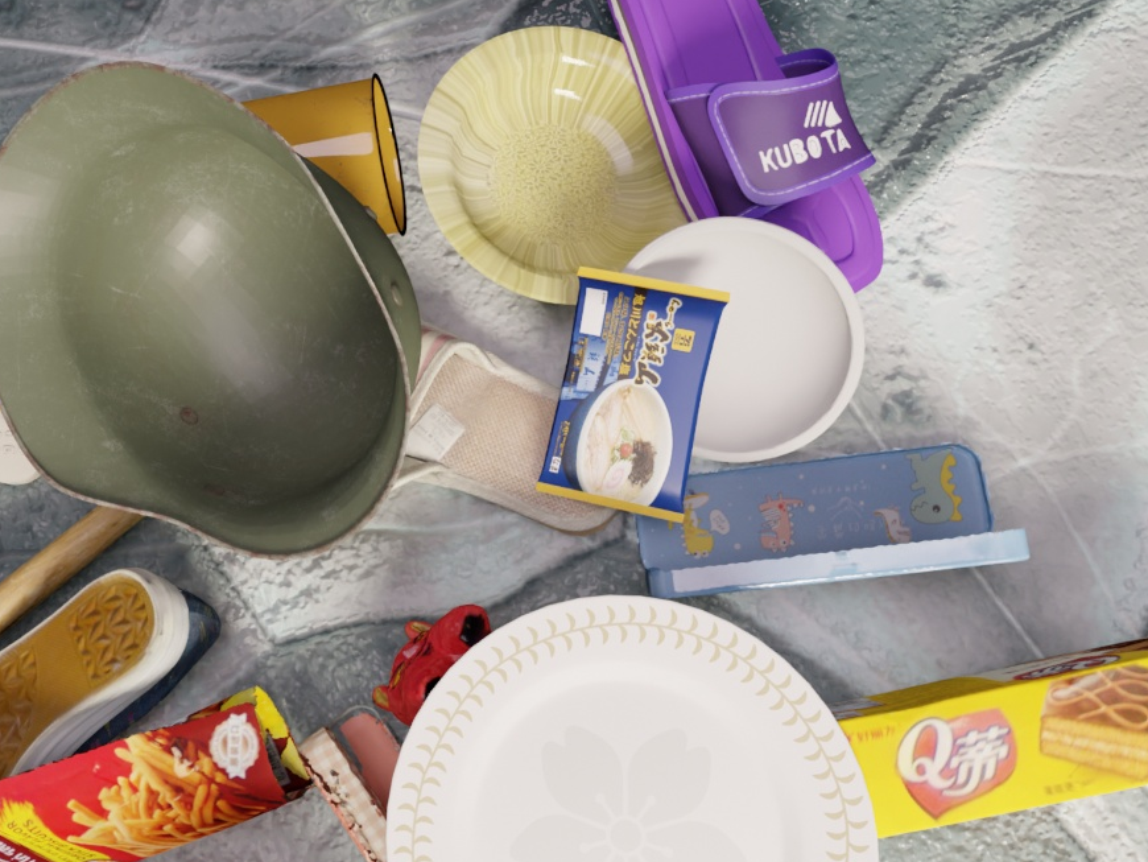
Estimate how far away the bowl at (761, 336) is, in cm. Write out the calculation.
Opposite edges: (715, 217), (801, 449)
True size ≈ 14.7 cm
Apparent size = √((801 - 715)² + (449 - 217)²) = 247 px
Focal length ≈ 1210 px
Depth = focal length · true size / apparent size = 1210 · 14.7 / 247 = 72.0 cm
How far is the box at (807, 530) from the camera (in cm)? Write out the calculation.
Opposite edges: (647, 568), (1023, 530)
True size ≈ 21.7 cm
Apparent size = √((1023 - 647)² + (568 - 530)²) = 378 px
Depth = focal length · true size / apparent size = 1210 · 21.7 / 378 = 69.5 cm
